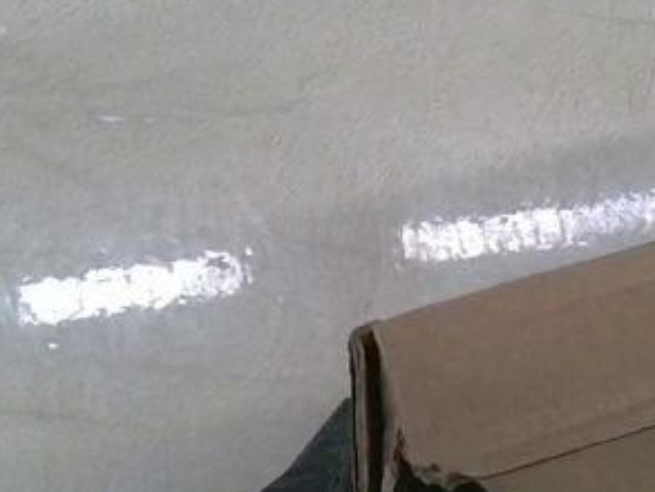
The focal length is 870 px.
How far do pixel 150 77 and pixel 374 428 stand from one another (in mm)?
126

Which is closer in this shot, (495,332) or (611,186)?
(495,332)

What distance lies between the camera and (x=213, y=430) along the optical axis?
7.73 inches

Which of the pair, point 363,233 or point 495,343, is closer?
point 495,343

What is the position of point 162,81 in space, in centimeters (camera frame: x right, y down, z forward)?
(-3.7, -3.8, 20.9)

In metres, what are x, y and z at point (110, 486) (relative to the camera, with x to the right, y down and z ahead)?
(-0.047, 0.053, 0.197)

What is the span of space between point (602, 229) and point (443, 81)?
5.0cm

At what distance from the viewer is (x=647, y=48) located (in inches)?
7.88

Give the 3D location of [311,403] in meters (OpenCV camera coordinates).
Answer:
(-0.003, 0.035, 0.195)

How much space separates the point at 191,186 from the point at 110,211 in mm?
19

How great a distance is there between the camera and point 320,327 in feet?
0.648

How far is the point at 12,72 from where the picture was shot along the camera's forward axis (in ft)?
0.695

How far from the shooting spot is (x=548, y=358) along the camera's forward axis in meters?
0.100

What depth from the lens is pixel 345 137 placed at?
0.203 m

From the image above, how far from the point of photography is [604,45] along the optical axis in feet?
0.660

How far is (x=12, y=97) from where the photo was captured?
21.1 centimetres

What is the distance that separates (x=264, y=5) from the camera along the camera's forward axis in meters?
0.209

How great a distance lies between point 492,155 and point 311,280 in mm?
51

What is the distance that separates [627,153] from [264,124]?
8.4cm
